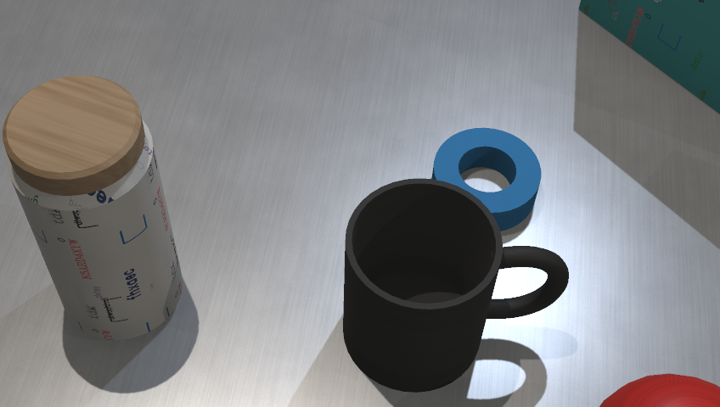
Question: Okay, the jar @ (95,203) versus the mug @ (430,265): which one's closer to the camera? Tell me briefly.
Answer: The jar.

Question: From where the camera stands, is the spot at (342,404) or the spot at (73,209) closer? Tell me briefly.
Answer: The spot at (73,209) is nearer the lens.

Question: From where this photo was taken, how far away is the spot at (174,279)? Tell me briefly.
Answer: It's roughly 509 mm from the lens.

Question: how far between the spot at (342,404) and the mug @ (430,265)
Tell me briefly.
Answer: Roughly 86 mm in a straight line.

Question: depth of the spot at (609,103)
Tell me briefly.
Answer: Around 620 mm.

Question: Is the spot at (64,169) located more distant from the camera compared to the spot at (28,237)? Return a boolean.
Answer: false

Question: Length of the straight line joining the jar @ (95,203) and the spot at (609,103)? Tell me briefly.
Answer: I get 333 mm.

